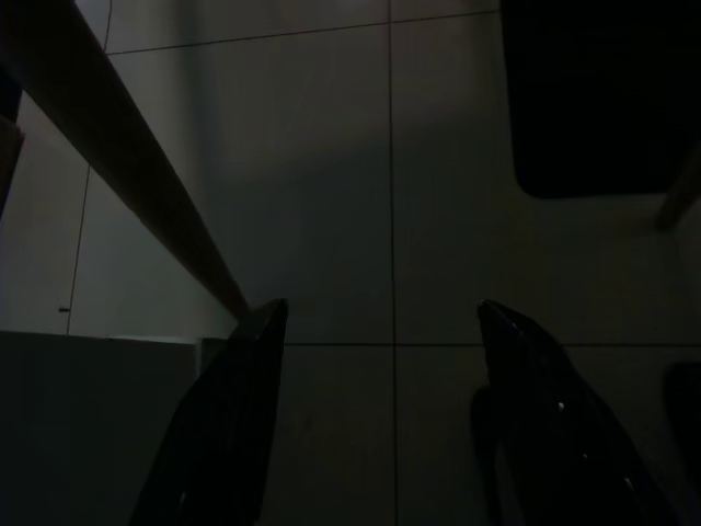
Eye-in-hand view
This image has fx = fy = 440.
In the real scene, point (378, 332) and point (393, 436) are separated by 0.168 m, point to point.
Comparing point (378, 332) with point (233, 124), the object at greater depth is point (233, 124).
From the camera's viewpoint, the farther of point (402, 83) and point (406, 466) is point (402, 83).
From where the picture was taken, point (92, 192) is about 0.906 m away.
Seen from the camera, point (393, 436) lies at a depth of 0.704 m.
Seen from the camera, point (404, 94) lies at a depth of 0.836 m.
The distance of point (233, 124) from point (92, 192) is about 0.331 m.
